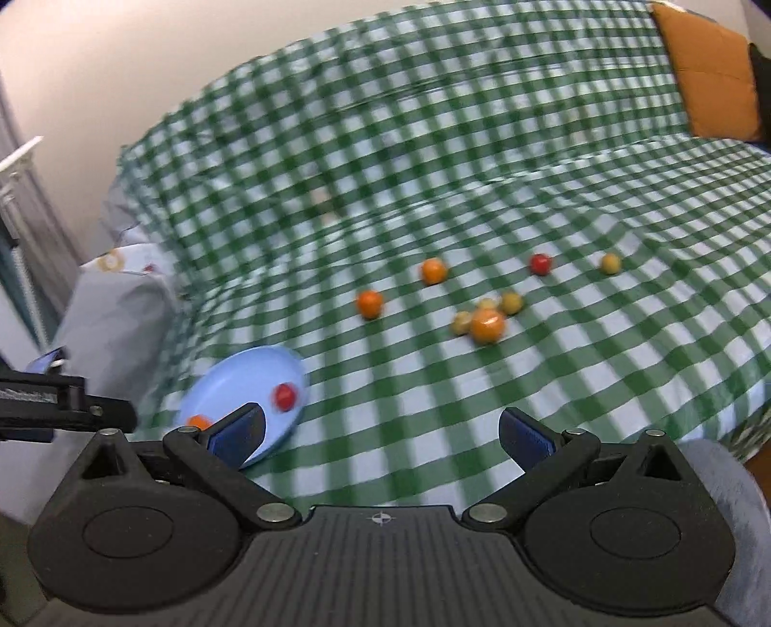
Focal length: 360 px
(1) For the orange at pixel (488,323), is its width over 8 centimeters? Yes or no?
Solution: no
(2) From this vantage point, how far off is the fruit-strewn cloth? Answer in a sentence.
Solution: The camera is separated from the fruit-strewn cloth by 66.2 centimeters.
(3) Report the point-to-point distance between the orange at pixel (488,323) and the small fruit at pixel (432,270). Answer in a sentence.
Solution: The orange at pixel (488,323) and the small fruit at pixel (432,270) are 14.4 centimeters apart.
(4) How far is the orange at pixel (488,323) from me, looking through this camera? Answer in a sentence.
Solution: The depth of the orange at pixel (488,323) is 37.3 centimeters.
